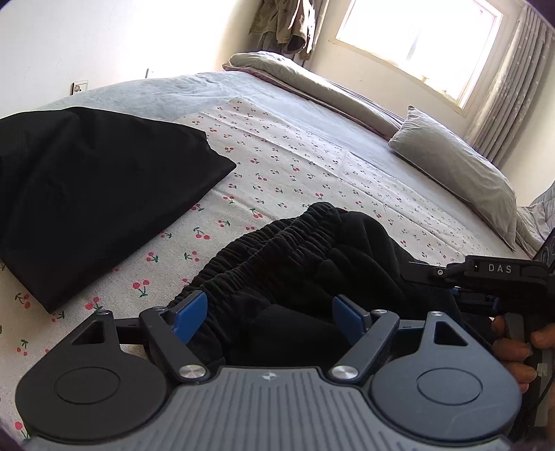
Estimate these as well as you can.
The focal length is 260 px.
Q1. How long would a straight line from the spot at pixel (441, 321) to the spot at pixel (221, 164) be? Give it in cm.
A1. Approx. 30.3 cm

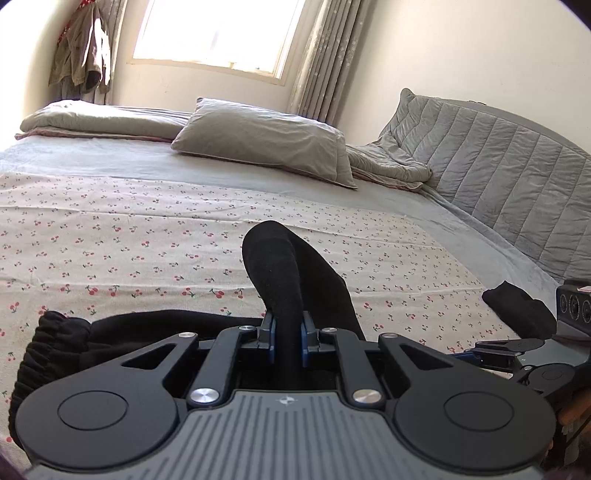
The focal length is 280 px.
Q2. How long would a straight line from the spot at pixel (115, 98) to the spot at pixel (406, 267) be? Give it in cm.
A2. Approx. 252.5 cm

